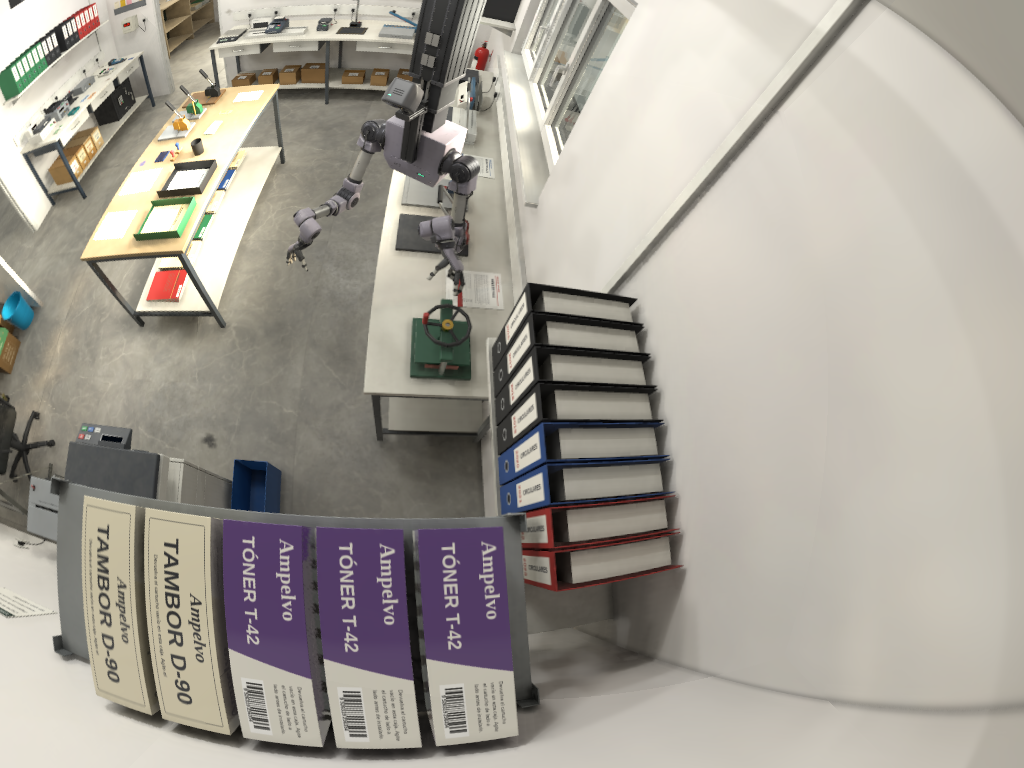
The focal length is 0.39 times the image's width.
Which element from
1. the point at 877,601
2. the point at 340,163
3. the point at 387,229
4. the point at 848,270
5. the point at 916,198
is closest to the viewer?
the point at 916,198

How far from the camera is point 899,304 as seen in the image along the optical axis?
1.080 feet

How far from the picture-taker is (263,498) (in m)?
1.99

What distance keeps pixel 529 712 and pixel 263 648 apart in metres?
0.46

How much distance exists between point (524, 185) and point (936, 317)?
1.68 metres

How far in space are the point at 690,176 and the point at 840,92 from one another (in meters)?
0.40

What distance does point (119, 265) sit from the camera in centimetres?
209.7

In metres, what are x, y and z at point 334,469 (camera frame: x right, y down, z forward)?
(-1.050, 0.506, 2.187)

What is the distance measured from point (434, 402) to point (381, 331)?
726 mm

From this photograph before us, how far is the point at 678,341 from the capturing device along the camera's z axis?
2.577 ft

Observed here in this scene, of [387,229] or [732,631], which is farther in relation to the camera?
[387,229]

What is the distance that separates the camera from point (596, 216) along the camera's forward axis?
44.89 inches

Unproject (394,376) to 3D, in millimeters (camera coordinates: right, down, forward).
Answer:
(-490, -31, 1629)

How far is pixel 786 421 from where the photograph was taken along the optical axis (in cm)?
51.6

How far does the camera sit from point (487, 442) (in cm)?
235.3

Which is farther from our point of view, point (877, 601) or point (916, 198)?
point (877, 601)

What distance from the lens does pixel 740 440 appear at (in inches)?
23.96

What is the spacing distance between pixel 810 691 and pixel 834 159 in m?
0.80

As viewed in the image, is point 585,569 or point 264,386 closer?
point 585,569

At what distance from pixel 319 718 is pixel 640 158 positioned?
131.6 centimetres

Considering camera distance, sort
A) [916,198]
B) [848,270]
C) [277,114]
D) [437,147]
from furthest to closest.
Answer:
[277,114] > [437,147] > [848,270] > [916,198]

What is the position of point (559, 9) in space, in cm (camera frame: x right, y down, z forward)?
(27.3, -215.4, 159.2)

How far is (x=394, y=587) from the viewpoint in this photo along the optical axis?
0.47m
